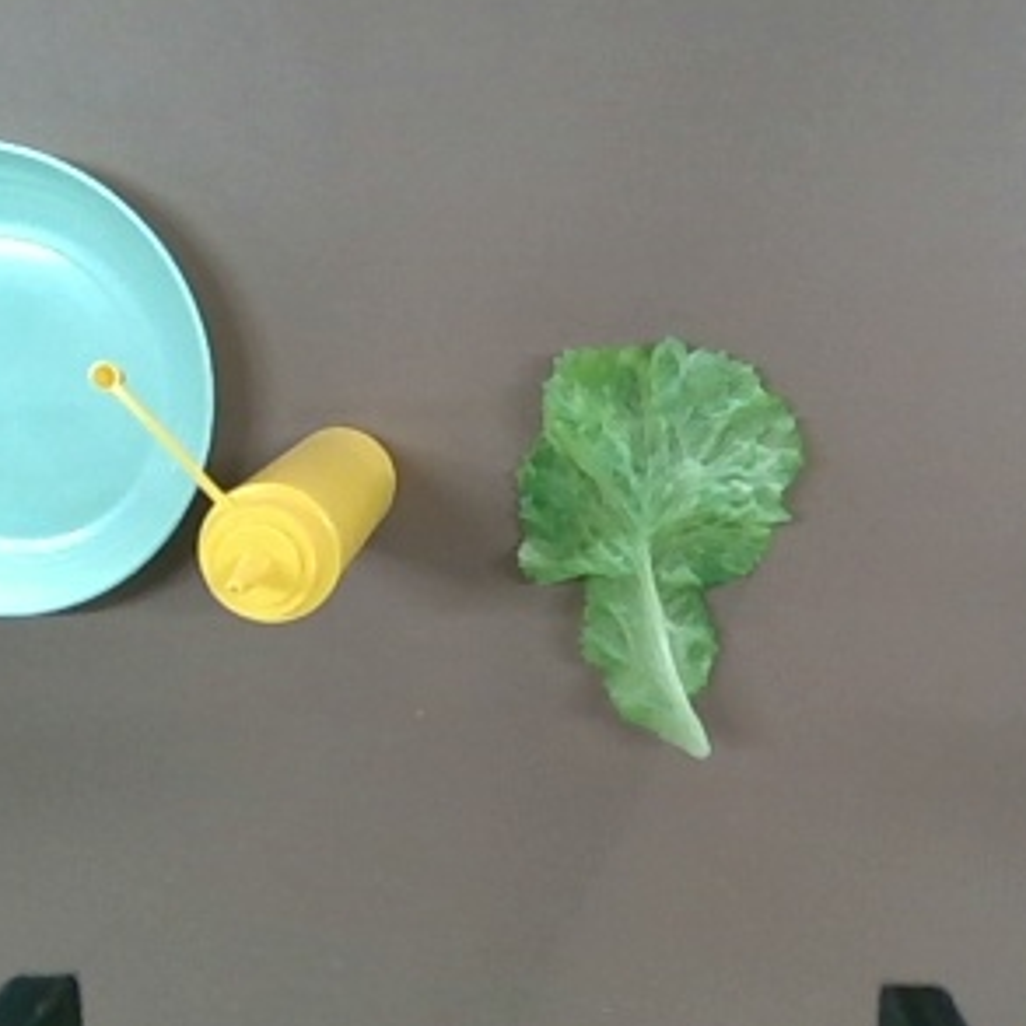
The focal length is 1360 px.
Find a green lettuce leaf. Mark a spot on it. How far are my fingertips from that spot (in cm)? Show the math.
Where the fingertips would meet: at (493, 1017), depth ≈ 16.4 cm
Green lettuce leaf: at (663, 463), depth ≈ 55.9 cm
Ahead = object depth - fingertip depth = 55.9 - 16.4 = 39.5 cm
Right of the fingertips ≈ 4.4 cm
Down from the fingertips ≈ -8.4 cm
Straight-line distance = √(ahead² + right² + down²) = √(39.5² + 4.4² + (-8.4)²) = 40.6 cm
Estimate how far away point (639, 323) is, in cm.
56.5
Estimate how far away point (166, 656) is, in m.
0.606
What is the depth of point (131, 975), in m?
0.640
